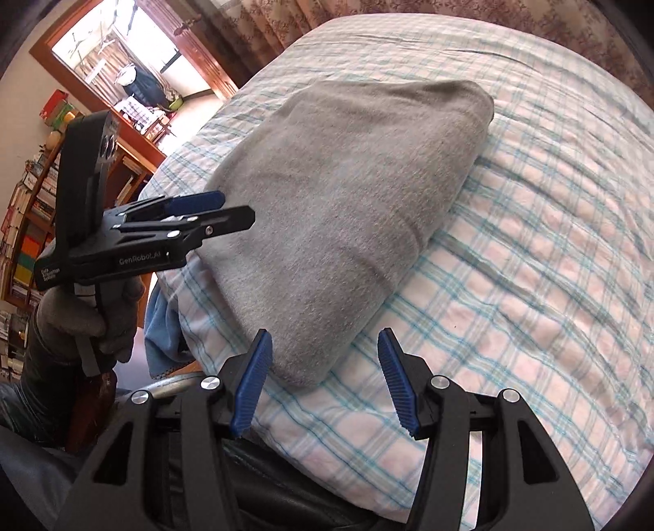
Who is nearer to the camera, point (112, 243) or the blue cloth @ (162, 326)? Return JSON. Answer: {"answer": "point (112, 243)"}
Say the depth of point (311, 473). In millimeters, please. Return JSON. Answer: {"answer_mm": 118}
Give me the depth of point (409, 422). In millimeters, please. Return JSON. Answer: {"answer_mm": 67}
how much behind point (330, 378) is point (318, 106)
In millimeters, please. Return JSON. Answer: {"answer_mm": 61}
Work out how much farther point (130, 324) lies from the camera than point (399, 381) does. In millimeters, please. Return JSON. Answer: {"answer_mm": 74}
Estimate the distance that separates point (409, 422) and the blue cloth @ (162, 326). In millimeters, please. Return JSON. Answer: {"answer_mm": 379}
